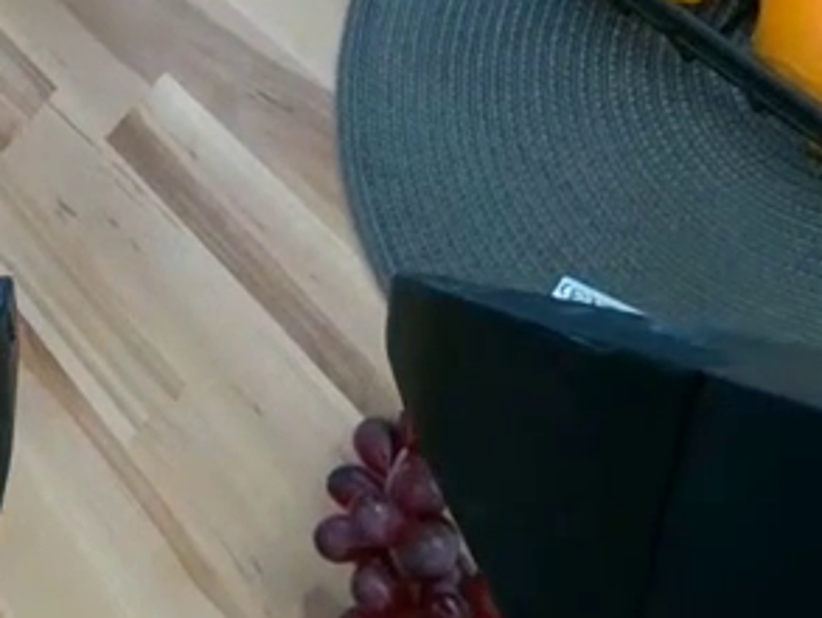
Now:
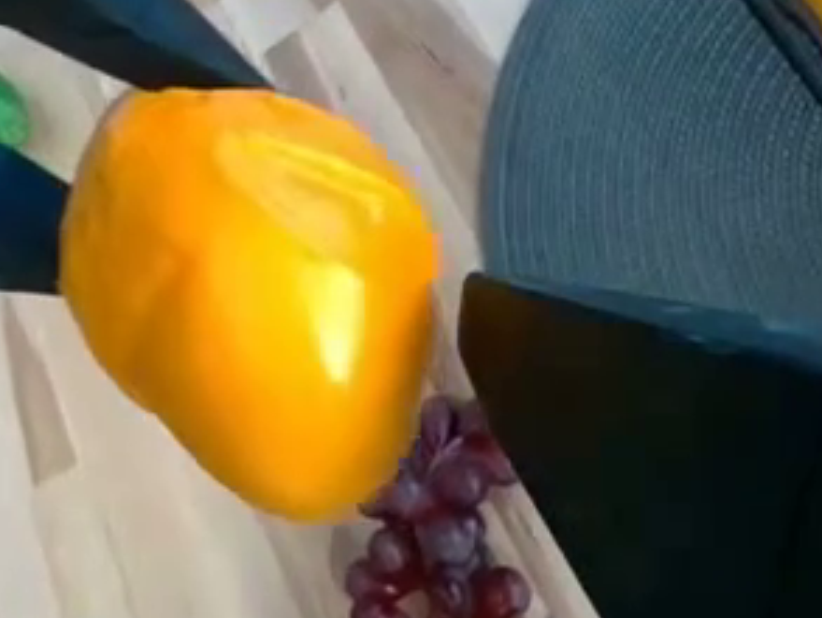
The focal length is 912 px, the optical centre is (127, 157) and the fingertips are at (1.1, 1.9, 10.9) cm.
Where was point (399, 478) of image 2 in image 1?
[359, 506]
